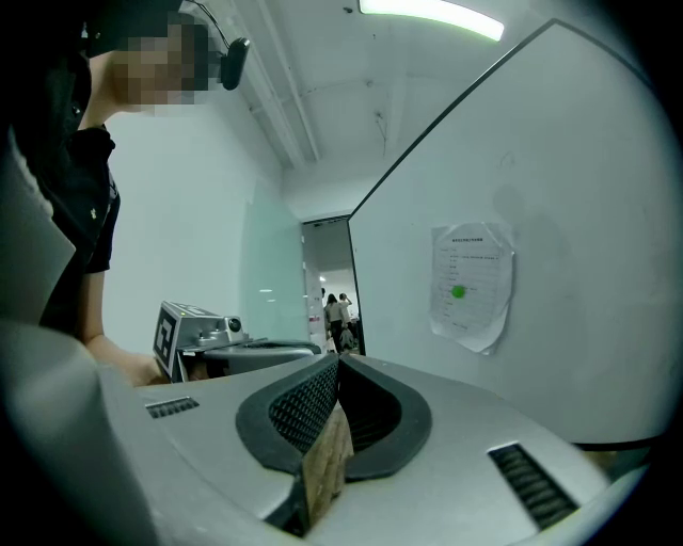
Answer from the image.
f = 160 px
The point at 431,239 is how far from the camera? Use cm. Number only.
40.0
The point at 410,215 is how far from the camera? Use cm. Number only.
46.8
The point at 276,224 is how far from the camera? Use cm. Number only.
150.9
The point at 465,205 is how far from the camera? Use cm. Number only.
30.5
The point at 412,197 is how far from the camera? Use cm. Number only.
45.5
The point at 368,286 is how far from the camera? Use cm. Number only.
68.7
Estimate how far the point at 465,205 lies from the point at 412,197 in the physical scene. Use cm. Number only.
18.1
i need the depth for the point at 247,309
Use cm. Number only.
101.2
